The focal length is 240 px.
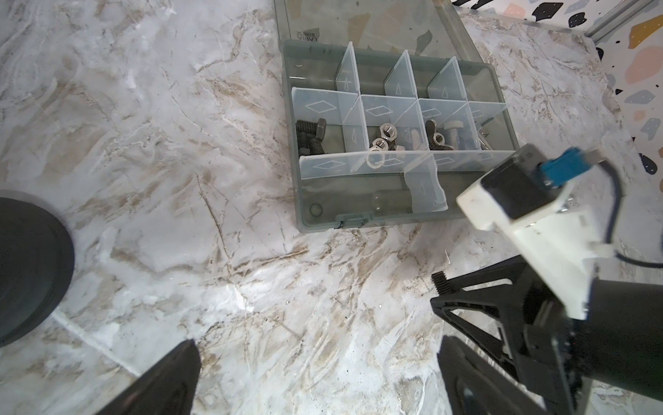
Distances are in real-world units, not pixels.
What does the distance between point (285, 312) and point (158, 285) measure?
0.392 ft

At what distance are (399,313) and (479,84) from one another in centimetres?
32.6

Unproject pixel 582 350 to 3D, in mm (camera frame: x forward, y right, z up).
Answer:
(144, 144, -76)

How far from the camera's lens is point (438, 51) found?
405mm

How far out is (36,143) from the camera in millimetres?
215

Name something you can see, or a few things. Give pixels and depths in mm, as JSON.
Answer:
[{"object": "box", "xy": [354, 216], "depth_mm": 234}]

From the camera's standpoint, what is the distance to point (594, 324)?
5.60 inches

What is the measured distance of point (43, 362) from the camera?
0.18 meters

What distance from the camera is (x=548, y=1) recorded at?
1.671 ft

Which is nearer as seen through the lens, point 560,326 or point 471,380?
point 471,380

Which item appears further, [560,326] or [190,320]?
[190,320]

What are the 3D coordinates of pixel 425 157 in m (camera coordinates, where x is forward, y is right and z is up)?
(0.274, 0.103, 0.051)

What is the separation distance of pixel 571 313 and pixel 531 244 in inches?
1.66

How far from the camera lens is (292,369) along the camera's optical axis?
0.23m

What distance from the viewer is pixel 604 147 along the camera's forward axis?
468 millimetres

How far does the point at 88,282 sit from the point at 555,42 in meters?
0.81

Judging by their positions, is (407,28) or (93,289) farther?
(407,28)

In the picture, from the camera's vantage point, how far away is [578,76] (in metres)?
0.50
